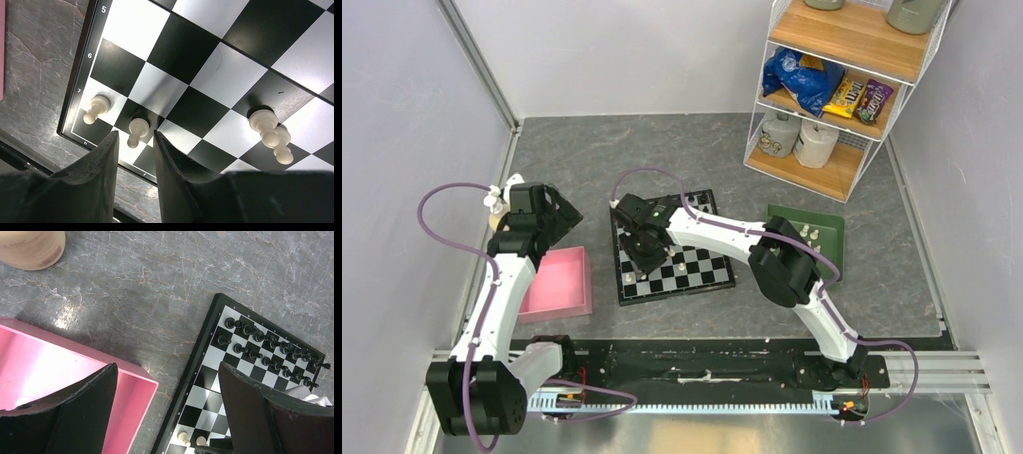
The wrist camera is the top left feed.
Operator: fingertips—the white pawn located at <137, 130> distance?
Robot: 0.4 cm
